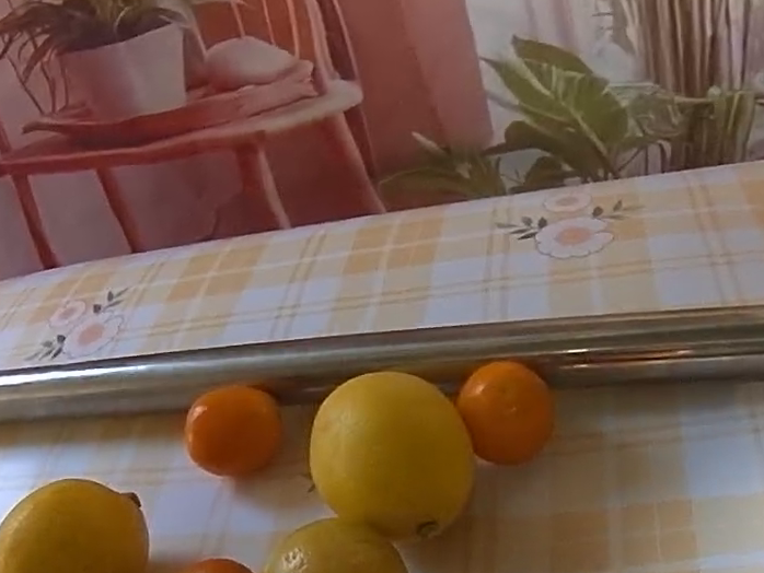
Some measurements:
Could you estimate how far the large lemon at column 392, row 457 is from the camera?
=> 25.5 cm
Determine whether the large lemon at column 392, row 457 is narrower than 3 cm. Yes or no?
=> no
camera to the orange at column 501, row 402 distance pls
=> 28.2 cm
